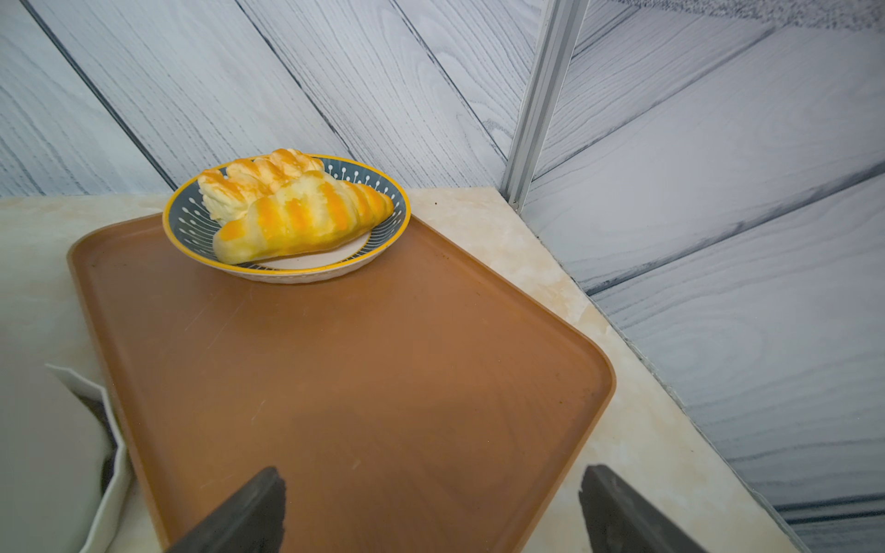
The off-center distance of the brown tray @ <419, 396> from the gripper centerline is 0.5 inches to the left.
The approach depth from the fingertips to the brown tray @ <419, 396> is about 3.7 inches.
